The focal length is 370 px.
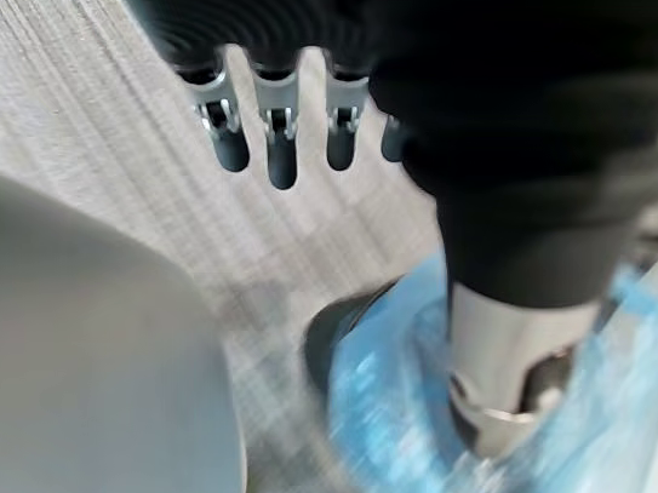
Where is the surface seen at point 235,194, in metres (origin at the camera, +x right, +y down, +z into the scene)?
(-0.149, -0.084, 0.580)

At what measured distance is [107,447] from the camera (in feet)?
0.43

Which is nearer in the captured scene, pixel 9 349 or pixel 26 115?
pixel 9 349

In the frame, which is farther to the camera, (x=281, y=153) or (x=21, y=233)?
(x=281, y=153)

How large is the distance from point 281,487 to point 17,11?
80.1cm

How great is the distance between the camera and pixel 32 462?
109 millimetres

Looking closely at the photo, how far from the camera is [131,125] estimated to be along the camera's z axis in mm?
547

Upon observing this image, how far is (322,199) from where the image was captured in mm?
627

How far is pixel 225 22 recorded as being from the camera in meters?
0.07

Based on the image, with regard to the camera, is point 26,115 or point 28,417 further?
point 26,115

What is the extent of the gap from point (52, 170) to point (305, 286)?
0.40 m

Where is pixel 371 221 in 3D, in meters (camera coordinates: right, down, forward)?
(0.075, -0.046, 0.649)

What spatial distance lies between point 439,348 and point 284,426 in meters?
0.34

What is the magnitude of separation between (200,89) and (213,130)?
1.36 inches

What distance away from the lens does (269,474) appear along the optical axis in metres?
0.53

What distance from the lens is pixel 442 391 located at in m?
0.30

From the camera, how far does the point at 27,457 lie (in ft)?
0.36
